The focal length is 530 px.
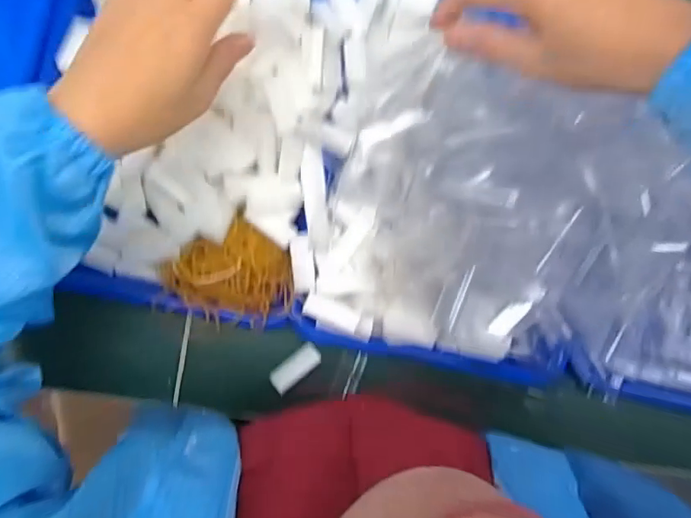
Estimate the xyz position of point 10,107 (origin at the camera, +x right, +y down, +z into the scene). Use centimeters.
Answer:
(-17.5, -7.9, 26.2)

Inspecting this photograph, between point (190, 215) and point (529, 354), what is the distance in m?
0.308

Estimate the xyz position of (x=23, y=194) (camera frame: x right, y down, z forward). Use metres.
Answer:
(-0.166, -0.033, 0.258)

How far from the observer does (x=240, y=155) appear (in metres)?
0.424

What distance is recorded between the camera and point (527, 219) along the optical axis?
0.411 meters

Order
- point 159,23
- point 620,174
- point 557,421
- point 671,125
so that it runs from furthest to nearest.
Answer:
point 557,421
point 620,174
point 159,23
point 671,125

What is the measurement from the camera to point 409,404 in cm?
48.9

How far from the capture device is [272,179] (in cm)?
43.1

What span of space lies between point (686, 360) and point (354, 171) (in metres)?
0.339

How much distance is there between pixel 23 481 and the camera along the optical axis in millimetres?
254

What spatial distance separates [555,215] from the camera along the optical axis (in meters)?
0.411

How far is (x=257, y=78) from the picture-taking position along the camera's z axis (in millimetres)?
424

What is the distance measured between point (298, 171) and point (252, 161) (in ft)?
0.126

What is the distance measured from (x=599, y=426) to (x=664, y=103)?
0.382 m

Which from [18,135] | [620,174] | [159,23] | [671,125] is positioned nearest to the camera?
[18,135]

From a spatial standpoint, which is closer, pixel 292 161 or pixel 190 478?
pixel 190 478

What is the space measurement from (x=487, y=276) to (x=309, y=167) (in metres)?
0.167

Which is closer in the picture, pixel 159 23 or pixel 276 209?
pixel 159 23

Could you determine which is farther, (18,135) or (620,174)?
(620,174)

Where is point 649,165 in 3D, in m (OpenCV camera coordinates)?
(0.219, -0.068, 0.400)

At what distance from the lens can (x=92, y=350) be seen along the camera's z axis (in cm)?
44.6

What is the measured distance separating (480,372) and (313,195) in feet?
0.705

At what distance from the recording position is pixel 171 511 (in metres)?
0.250
